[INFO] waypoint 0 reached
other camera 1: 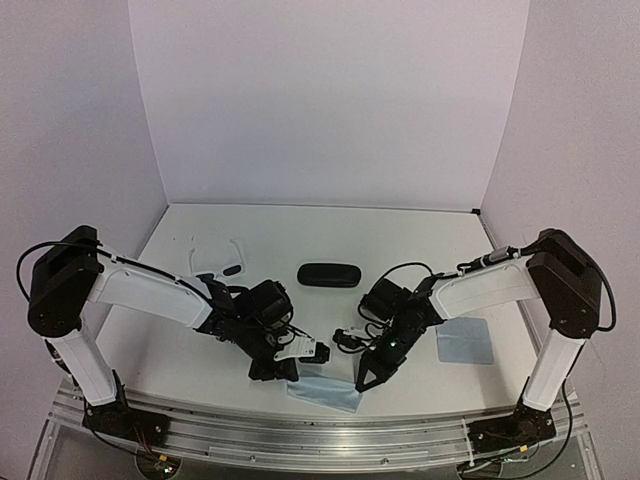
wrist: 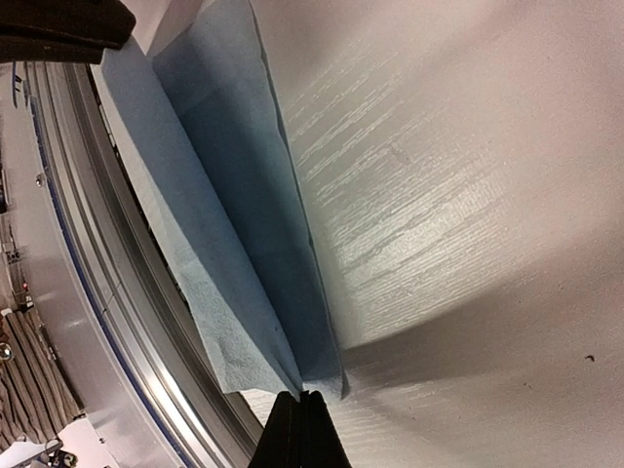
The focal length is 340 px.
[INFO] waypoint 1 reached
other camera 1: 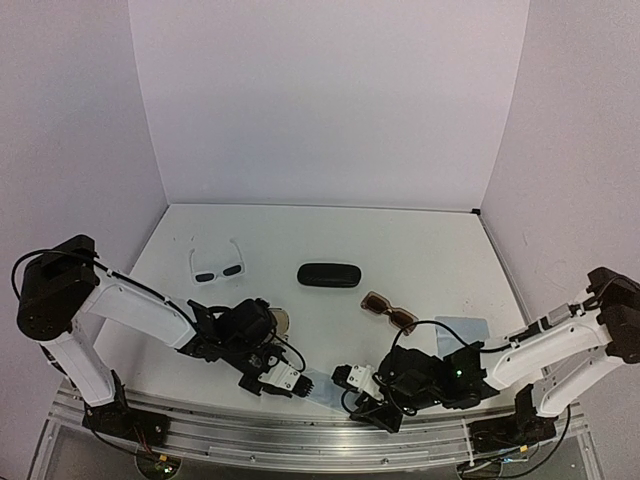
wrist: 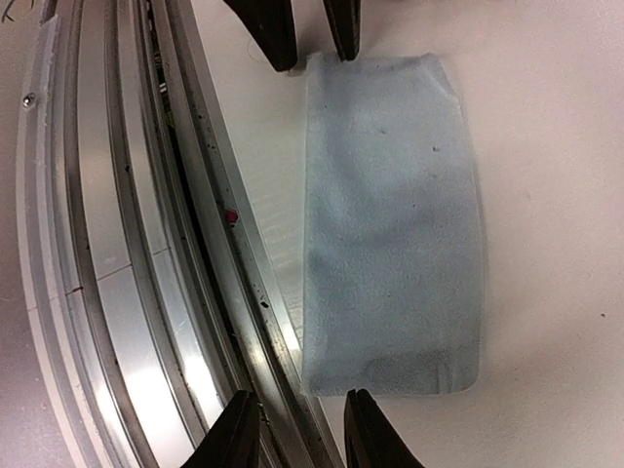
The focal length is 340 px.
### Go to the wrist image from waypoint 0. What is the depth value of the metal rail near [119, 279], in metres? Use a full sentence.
In camera coordinates, the metal rail near [119, 279] has a depth of 0.152 m.

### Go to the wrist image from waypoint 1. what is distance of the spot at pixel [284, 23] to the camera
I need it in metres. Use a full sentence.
The z-distance from the camera to the spot at pixel [284, 23] is 0.121 m.

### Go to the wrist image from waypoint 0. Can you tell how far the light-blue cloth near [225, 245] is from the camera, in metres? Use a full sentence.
By my estimate, the light-blue cloth near [225, 245] is 0.101 m from the camera.

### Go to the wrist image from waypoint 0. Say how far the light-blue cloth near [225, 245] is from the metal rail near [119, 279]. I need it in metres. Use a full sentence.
The vector from the light-blue cloth near [225, 245] to the metal rail near [119, 279] has a length of 0.089 m.

